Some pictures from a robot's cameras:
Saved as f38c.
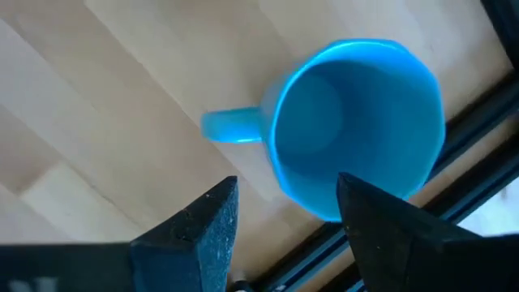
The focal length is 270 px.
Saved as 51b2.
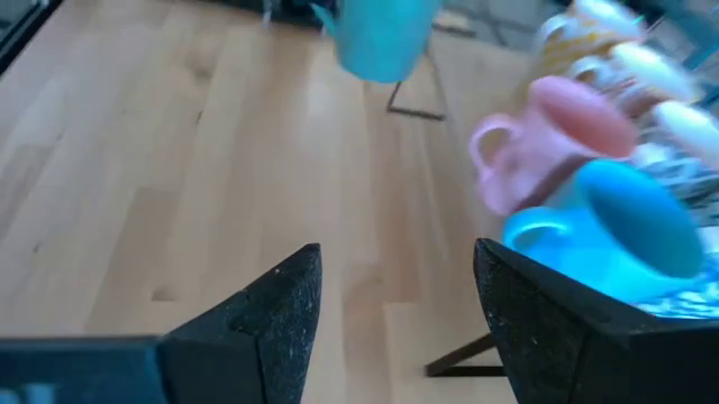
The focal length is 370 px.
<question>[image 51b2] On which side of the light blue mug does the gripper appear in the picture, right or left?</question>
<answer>left</answer>
